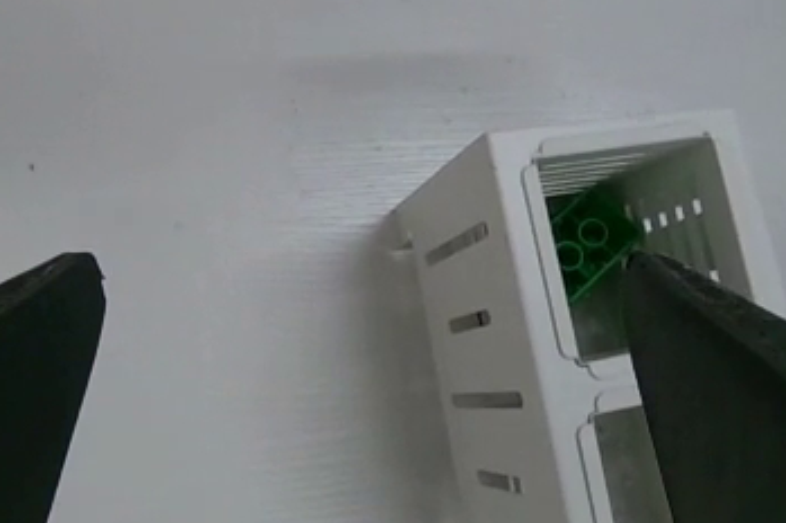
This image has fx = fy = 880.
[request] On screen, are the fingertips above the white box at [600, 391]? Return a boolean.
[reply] True
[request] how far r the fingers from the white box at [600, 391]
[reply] 18 cm
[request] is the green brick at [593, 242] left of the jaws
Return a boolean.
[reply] False
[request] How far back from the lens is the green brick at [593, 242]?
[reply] 40 cm
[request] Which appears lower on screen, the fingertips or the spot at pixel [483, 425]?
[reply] The spot at pixel [483, 425]
